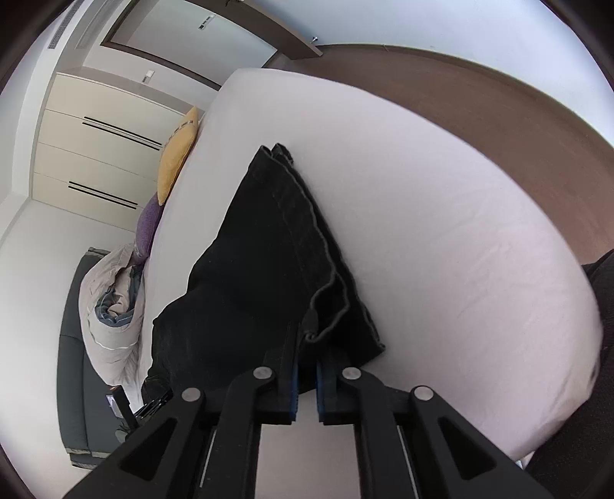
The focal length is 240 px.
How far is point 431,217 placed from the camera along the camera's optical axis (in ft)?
0.397

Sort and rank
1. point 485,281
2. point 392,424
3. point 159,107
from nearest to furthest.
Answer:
point 392,424 < point 485,281 < point 159,107

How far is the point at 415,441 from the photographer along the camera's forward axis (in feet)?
0.166

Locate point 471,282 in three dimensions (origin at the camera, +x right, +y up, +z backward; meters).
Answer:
(0.081, -0.009, -0.097)

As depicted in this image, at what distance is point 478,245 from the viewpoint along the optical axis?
0.323 ft

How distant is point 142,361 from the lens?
79.3cm

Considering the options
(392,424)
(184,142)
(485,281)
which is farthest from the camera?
(184,142)

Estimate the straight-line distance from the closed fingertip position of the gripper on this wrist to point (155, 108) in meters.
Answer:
2.854

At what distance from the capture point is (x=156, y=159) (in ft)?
7.013

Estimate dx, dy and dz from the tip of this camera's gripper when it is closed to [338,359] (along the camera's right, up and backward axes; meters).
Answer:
(0.011, -0.001, 0.041)

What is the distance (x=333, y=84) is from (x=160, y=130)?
268.8 centimetres

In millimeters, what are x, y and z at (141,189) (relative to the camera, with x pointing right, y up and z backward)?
(-2017, 926, -2254)

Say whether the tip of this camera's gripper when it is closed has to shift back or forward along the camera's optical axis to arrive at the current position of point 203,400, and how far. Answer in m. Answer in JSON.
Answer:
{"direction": "back", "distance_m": 0.066}

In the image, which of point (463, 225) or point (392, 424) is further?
point (463, 225)

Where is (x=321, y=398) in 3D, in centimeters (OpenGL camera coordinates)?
(0.5, -4.5, -7.1)

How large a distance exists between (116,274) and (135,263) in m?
0.196

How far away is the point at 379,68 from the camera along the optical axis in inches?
40.95

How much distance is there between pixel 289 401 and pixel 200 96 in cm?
338.0

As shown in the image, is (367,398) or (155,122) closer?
(367,398)

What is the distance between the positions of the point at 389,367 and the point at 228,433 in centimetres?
9.2

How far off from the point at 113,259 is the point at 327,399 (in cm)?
158.4

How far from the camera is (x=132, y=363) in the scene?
2.993ft

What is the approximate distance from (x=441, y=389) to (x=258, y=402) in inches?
3.38

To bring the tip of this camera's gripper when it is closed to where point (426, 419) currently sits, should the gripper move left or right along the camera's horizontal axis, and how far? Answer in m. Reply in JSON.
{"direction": "right", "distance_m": 0.034}

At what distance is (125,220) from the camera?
2349 millimetres

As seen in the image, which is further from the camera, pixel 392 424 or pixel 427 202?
pixel 427 202

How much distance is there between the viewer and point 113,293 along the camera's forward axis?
0.890 metres
